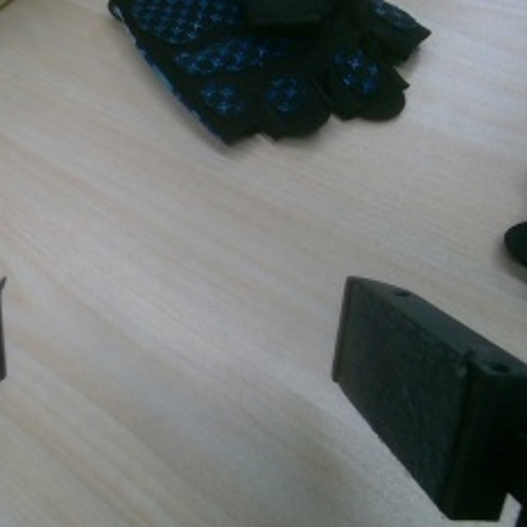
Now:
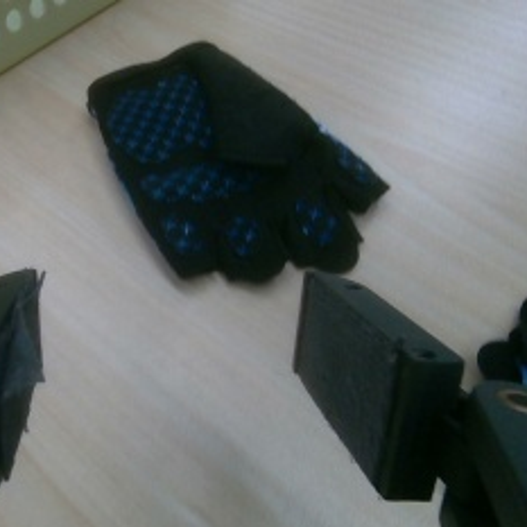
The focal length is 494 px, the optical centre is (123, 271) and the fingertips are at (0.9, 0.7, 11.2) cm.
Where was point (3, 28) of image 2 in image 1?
out of view
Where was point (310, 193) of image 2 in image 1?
[348, 45]
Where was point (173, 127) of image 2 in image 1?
[198, 10]
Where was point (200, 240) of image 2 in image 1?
[241, 102]
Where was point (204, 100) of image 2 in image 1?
out of view
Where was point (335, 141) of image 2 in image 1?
out of view
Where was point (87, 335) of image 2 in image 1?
[141, 206]
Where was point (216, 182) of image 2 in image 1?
[249, 52]
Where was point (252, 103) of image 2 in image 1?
out of view
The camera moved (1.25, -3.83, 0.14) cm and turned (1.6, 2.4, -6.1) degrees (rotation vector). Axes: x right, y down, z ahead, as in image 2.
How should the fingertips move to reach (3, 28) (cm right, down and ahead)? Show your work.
Same point in image 1: out of view, so can't triangulate
Depth by eye ≈ 23.0 cm
Right of the camera = (x - centre x) * depth / focal length = (3 - 123) * 23.0 / 494 = -5.6 cm
Down from the camera = (y - centre y) * depth / focal length = (28 - 271) * 23.0 / 494 = -11.3 cm
Offset = (right, down, depth) - fingertips = (-5.6, -11.3, 23.0) - (0.9, 0.7, 11.2) = (-6.5, -12.0, 11.8) cm
Between the fingers? no
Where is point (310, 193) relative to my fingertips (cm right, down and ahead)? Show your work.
Same point in image 1: (348, 45)
Lens distortion: small
Corrected for the turn = (348, 45) rotated by (-1.6, -2.4, 6.1) degrees = (342, 89)
Disparity in y = 89 - 193 = -104 px
Pixels from centre = 89 - 271 = -182 px
Depth = (focal length * move down - pixels from centre * move ahead) / disparity = (494 * (-3.83) - (-182) * 0.14) / (-104) = (-1892.02 - (-25.48)) / (-104) = -1866.54 / (-104) = 17.9 cm
Right of the camera = (x - centre x) * depth / focal length = (310 - 123) * 17.9 / 494 = 6.8 cm
Down from the camera = (y - centre y) * depth / focal length = (193 - 271) * 17.9 / 494 = -2.8 cm
Offset = (right, down, depth) - fingertips = (6.8, -2.8, 17.9) - (0.9, 0.7, 11.2) = (5.9, -3.5, 6.7) cm
Between the fingers? no
